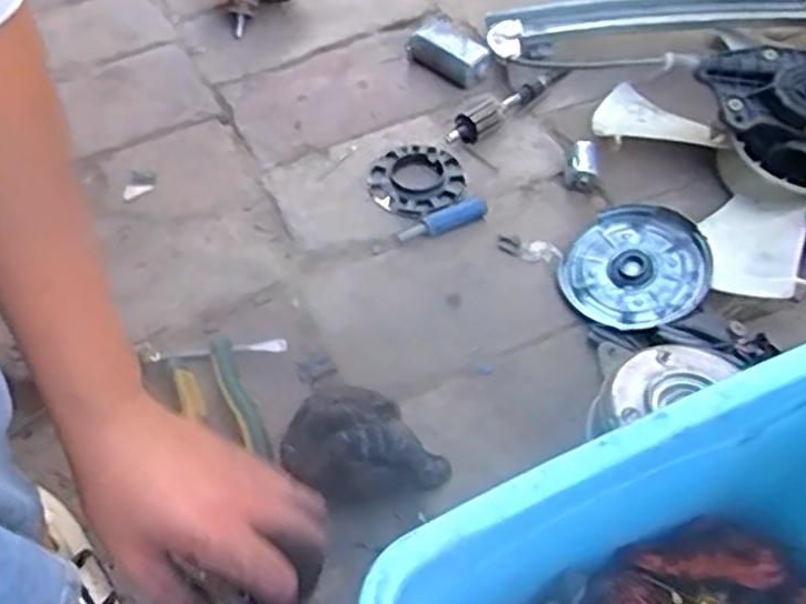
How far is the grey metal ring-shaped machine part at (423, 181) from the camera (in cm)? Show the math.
Endpoints: (366, 181), (467, 181)
Physical span ~ 8.0 cm
Apparent span = 467 - 366 = 101 px
Focal length ~ 780 px
Distance from the camera = focal length * physical span / apparent span = 780 * 8.0 / 101 = 61.8 cm
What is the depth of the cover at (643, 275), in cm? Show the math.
Endpoints: (556, 268), (712, 268)
Physical span ~ 10.9 cm
Apparent span = 712 - 556 = 156 px
Distance from the camera = focal length * physical span / apparent span = 780 * 10.9 / 156 = 54.5 cm
